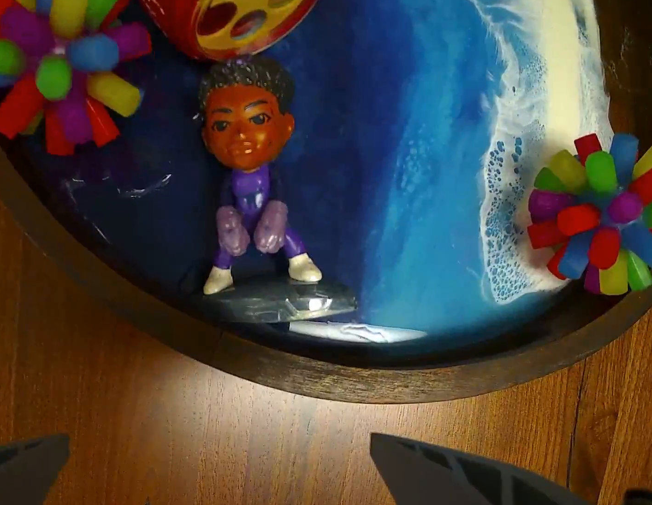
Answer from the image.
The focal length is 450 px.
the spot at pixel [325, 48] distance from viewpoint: 0.228m
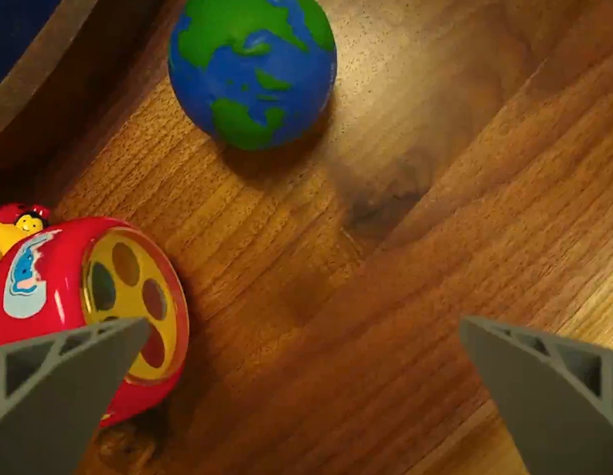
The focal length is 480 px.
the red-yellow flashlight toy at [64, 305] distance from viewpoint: 0.145m
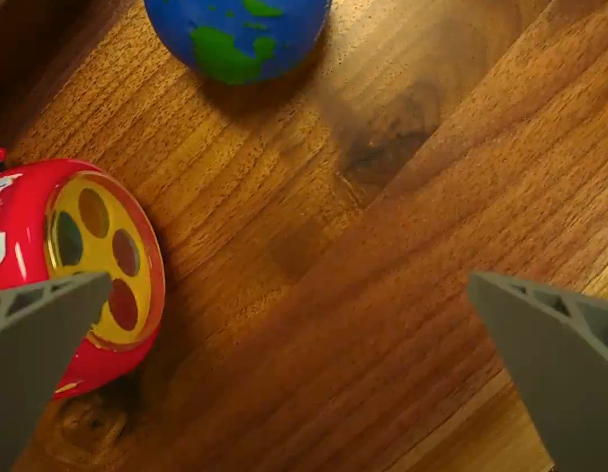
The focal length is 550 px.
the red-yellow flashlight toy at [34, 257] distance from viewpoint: 0.149m
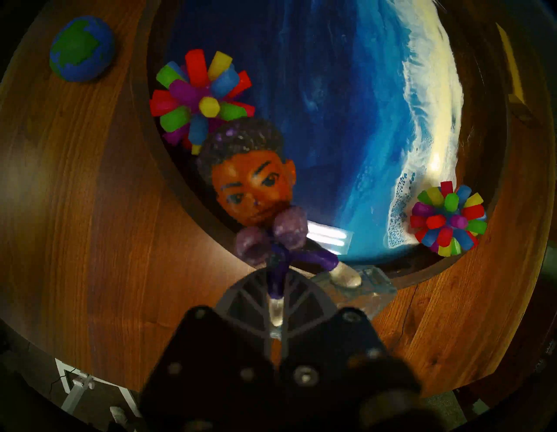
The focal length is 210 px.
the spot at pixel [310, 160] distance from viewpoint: 0.200m
